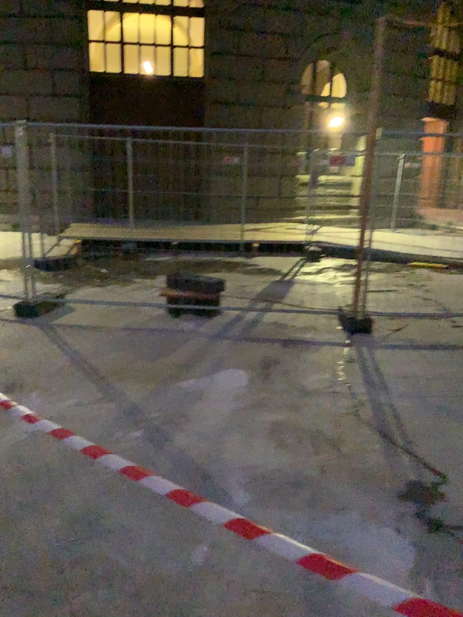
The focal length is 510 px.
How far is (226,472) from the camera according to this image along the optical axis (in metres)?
2.67

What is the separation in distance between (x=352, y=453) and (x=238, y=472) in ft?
2.25

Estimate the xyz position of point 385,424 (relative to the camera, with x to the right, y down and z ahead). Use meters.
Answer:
(0.99, 0.78, 3.26)

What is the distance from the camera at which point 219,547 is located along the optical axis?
7.07 ft

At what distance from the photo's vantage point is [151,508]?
239 cm

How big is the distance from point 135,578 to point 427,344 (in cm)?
365

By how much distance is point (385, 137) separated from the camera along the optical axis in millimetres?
4855

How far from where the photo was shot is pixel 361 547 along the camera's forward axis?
2.14m

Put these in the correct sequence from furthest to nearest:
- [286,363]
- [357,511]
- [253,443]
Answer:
1. [286,363]
2. [253,443]
3. [357,511]

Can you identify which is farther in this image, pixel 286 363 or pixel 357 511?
pixel 286 363

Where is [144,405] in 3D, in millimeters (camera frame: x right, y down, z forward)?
(-571, 686, 3408)

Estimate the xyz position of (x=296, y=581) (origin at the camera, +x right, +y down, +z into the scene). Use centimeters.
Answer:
(25, 104, 191)

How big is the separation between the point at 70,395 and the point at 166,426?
0.80 m

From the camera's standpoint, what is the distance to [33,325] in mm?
4883

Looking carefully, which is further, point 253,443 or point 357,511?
point 253,443

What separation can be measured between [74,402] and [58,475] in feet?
2.72

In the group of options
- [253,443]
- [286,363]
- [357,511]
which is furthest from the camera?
[286,363]

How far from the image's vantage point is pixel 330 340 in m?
4.85

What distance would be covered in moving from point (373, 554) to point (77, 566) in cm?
119

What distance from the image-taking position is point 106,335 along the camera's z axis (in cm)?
477

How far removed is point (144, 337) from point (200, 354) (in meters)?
0.66

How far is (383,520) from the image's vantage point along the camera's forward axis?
7.62ft
